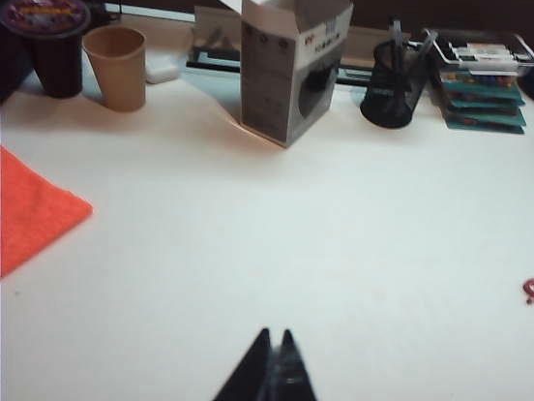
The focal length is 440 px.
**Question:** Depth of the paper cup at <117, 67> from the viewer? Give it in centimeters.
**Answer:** 54.3cm.

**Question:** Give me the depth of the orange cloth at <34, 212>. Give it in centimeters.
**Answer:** 46.5cm.

